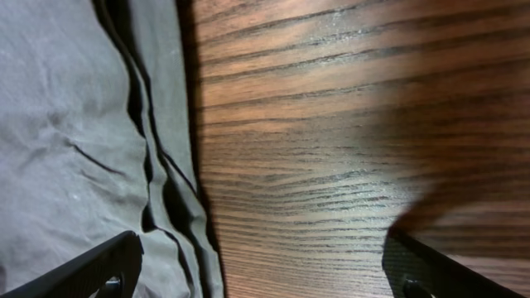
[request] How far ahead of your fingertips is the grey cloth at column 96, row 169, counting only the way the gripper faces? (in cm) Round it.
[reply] 5 cm
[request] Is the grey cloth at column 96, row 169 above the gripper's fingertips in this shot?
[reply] Yes
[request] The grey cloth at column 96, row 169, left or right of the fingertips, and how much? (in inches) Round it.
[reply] Left by 3 in
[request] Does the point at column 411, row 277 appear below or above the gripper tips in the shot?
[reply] Below
